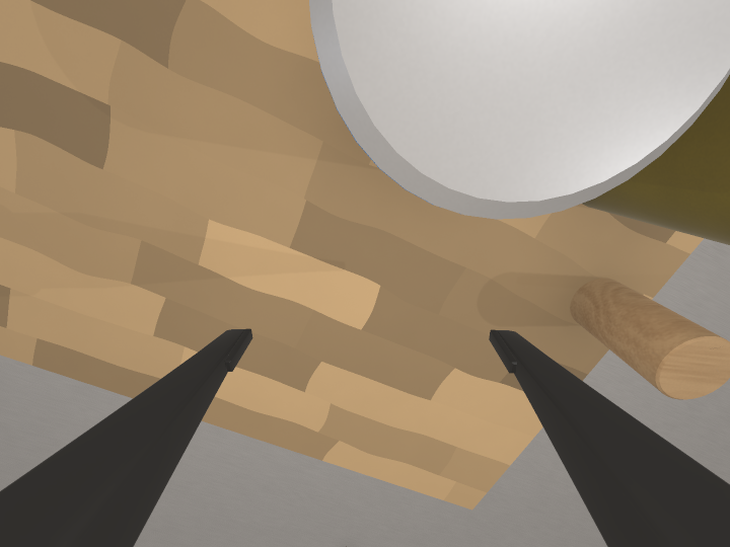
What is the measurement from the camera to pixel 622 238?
0.578 feet

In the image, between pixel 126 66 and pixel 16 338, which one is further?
pixel 16 338

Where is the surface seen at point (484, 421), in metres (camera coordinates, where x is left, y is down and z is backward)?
(-0.080, 0.100, -0.222)

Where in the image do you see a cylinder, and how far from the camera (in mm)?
(653,339), 137 mm

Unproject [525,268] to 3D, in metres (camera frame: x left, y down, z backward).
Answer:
(-0.089, -0.003, -0.182)

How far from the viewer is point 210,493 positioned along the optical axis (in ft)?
3.680

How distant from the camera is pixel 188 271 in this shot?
0.603 feet

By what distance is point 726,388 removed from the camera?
957mm

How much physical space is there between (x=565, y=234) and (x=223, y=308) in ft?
0.637

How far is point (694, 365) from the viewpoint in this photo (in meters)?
0.131

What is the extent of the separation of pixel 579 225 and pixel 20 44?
0.908 feet

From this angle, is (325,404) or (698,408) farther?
(698,408)

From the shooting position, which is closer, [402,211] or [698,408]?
[402,211]

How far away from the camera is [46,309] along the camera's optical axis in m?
0.192

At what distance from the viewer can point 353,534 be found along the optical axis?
3.924ft

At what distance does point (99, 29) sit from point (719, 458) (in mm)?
1699

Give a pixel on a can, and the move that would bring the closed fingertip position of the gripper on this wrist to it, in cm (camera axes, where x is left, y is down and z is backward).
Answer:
(519, 92), offset (-2.3, -5.2, 7.0)

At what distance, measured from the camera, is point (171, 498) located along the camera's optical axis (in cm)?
113.1

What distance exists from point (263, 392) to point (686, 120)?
224 mm
